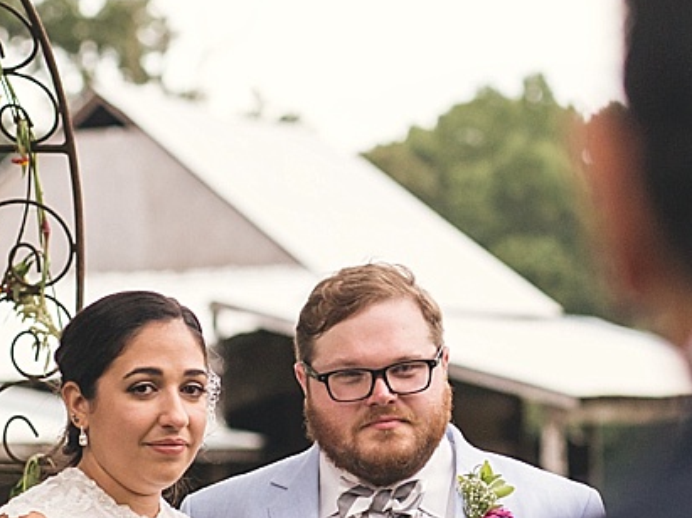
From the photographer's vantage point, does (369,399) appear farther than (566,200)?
No

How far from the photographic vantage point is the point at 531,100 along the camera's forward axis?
49915mm

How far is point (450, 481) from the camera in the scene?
377 cm

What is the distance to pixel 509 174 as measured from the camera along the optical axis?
46.2m

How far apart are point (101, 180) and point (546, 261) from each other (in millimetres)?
27702

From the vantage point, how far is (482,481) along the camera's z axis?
3704 mm

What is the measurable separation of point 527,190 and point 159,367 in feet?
141

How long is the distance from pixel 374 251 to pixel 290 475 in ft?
46.1

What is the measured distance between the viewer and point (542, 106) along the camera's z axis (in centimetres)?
4988

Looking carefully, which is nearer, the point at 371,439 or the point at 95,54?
the point at 371,439

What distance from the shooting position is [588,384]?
12.7 m

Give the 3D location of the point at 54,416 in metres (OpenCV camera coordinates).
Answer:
(-1.99, 1.08, 12.89)

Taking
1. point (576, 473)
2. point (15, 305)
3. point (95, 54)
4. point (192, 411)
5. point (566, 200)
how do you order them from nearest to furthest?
1. point (192, 411)
2. point (15, 305)
3. point (576, 473)
4. point (95, 54)
5. point (566, 200)

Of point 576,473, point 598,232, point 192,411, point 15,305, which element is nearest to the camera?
point 598,232

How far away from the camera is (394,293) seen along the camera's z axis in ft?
12.2

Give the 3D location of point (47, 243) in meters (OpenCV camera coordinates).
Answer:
(-0.72, -0.04, 4.56)

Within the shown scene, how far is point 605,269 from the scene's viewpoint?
102 cm

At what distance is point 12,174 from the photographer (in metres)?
15.3

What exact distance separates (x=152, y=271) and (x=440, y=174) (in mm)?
30775

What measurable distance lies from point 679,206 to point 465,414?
13540 mm

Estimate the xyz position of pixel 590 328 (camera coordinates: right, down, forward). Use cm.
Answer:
(230, 66, 1737)

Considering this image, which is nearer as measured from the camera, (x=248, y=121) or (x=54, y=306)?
(x=54, y=306)

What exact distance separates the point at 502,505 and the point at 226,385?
32.5 ft
